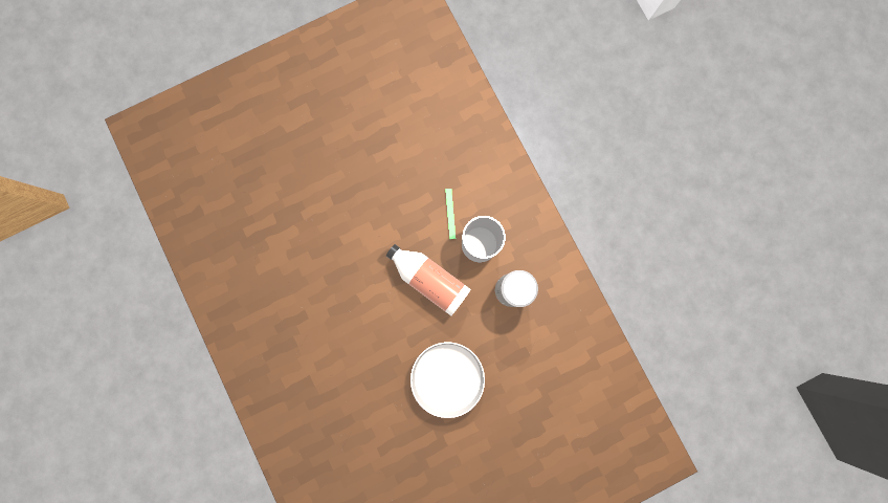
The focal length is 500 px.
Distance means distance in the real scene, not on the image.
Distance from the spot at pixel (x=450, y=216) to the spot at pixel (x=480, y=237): 7.4 centimetres
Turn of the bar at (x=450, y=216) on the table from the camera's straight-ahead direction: 4 degrees
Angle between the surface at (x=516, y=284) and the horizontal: 0 degrees
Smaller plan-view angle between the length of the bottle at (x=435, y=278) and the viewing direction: 53 degrees
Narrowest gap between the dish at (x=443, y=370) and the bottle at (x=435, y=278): 5.1 centimetres
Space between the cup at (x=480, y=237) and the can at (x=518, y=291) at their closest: 4.1 centimetres
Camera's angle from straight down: 6 degrees
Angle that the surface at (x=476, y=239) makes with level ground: 0 degrees
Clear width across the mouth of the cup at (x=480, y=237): 7.2 centimetres
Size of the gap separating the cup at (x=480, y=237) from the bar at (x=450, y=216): 1.3 centimetres
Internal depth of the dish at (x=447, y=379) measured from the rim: 2.4 centimetres
